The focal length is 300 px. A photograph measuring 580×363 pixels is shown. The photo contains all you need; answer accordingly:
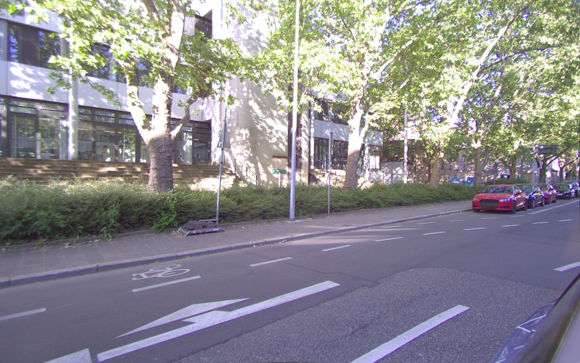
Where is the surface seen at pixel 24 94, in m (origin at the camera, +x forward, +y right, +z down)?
(15.78, -13.79, -4.21)

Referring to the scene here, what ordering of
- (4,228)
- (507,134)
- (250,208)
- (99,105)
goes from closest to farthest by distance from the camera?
(4,228), (250,208), (99,105), (507,134)

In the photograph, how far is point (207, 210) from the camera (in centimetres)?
891

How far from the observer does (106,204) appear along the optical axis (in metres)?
7.15

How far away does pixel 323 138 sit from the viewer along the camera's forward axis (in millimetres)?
33087

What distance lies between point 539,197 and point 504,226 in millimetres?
11274

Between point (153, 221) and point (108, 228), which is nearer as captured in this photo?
point (108, 228)

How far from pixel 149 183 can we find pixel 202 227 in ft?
6.87

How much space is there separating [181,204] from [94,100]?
13.7 m

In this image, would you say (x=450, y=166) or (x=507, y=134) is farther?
(x=450, y=166)

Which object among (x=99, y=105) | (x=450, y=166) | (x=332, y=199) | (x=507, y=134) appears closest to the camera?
(x=332, y=199)

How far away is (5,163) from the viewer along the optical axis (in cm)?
1213

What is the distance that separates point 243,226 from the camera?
9005 millimetres

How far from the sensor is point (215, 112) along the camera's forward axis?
2050 cm

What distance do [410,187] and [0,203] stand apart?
1777 centimetres

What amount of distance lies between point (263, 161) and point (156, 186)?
38.2ft

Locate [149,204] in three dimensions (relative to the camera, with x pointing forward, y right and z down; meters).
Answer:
(7.76, -3.52, 0.66)

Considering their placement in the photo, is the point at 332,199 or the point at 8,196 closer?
the point at 8,196

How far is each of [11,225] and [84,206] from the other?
1296mm

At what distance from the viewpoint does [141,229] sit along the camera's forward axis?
7605 millimetres

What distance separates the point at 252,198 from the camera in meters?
10.6

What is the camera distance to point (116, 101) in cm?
1076

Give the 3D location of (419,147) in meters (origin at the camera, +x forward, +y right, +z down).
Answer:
(48.78, 21.65, -4.82)
